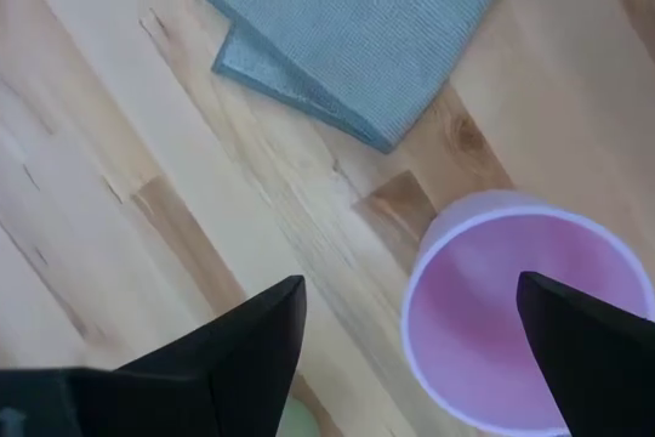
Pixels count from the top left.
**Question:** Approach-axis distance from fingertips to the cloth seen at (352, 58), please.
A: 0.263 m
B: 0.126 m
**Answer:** B

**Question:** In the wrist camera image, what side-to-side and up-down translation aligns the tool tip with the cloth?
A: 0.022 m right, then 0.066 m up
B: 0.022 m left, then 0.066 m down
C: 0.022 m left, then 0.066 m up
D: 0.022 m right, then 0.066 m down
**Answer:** C

